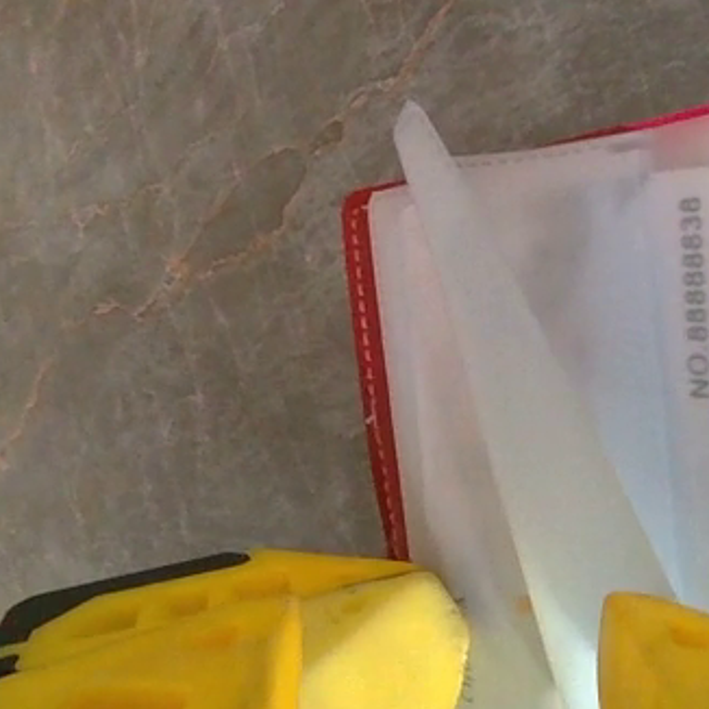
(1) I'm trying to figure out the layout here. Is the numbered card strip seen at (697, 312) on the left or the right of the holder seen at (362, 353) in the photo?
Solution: right
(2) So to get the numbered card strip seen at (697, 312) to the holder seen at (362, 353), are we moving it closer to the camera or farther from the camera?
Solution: farther
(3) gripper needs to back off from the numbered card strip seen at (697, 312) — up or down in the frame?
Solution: down
